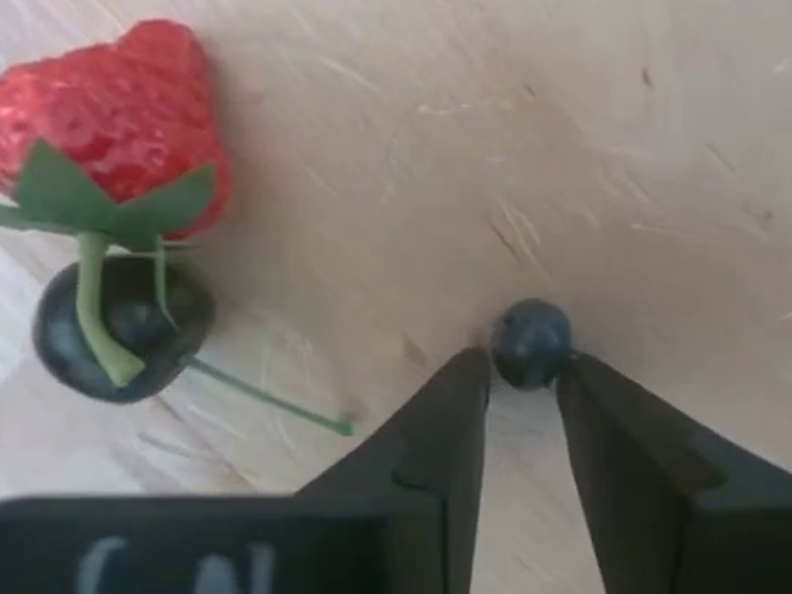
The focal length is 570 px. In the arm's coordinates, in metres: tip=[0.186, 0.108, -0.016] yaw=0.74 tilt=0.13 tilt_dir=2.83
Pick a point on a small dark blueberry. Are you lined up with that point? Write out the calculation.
Small dark blueberry: pixel (531, 343)
Where the gripper would land: (536, 373)
Error right in the picture ≈ -0.001 m
Error up in the picture ≈ 0.008 m
Picture right, in the arm's axes = (cos(yaw), sin(yaw)) = (cos(0.74), sin(0.74)) = (0.738, 0.674)
Picture up, in the arm's axes = (-sin(yaw), cos(yaw)) = (-0.674, 0.738)
Move = error right × picture right + error up × picture up = -0.001 × (0.738, 0.674) + 0.008 × (-0.674, 0.738) = (-0.006, 0.005) m
Goal = tip + move = (0.186, 0.108) + (-0.006, 0.005) = (0.180, 0.113) m
Length of the move = √((-0.006)² + 0.005²) = 0.008 m
Lined up (within 0.02 m)? 0.008 < 0.02, so yes
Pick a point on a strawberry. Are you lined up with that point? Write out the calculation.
Strawberry: pixel (106, 109)
Where the gripper would land: (536, 373)
Error right in the picture ≈ -0.059 m
Error up in the picture ≈ 0.048 m
Picture right, in the arm's axes = (cos(yaw), sin(yaw)) = (cos(0.74), sin(0.74)) = (0.738, 0.674)
Picture up, in the arm's axes = (-sin(yaw), cos(yaw)) = (-0.674, 0.738)
Move = error right × picture right + error up × picture up = -0.059 × (0.738, 0.674) + 0.048 × (-0.674, 0.738) = (-0.076, -0.004) m
Goal = tip + move = (0.186, 0.108) + (-0.076, -0.004) = (0.110, 0.104) m
Length of the move = √((-0.076)² + (-0.004)²) = 0.076 m
Lined up (within 0.02 m)? 0.076 ≥ 0.02, so no
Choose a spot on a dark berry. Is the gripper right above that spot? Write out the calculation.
Dark berry: pixel (123, 324)
Where the gripper would land: (536, 373)
Error right in the picture ≈ -0.062 m
Error up in the picture ≈ 0.017 m
Picture right, in the arm's axes = (cos(yaw), sin(yaw)) = (cos(0.74), sin(0.74)) = (0.738, 0.674)
Picture up, in the arm's axes = (-sin(yaw), cos(yaw)) = (-0.674, 0.738)
Move = error right × picture right + error up × picture up = -0.062 × (0.738, 0.674) + 0.017 × (-0.674, 0.738) = (-0.057, -0.029) m
Goal = tip + move = (0.186, 0.108) + (-0.057, -0.029) = (0.129, 0.079) m
Length of the move = √((-0.057)² + (-0.029)²) = 0.064 m
Lined up (within 0.02 m)? 0.064 ≥ 0.02, so no
